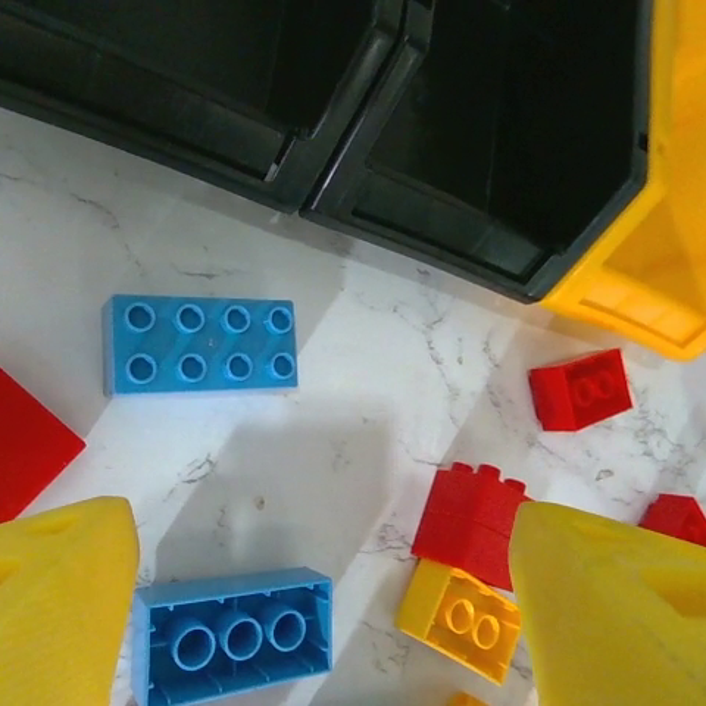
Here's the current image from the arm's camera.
<question>If the camera had to face the blue brick at pixel 168,344 squarely, which way would it rotate, right or left?</question>
<answer>Left</answer>
<question>Should the camera swing right or left to bring the blue brick at pixel 168,344 toward the centre of the view?</question>
<answer>Left</answer>
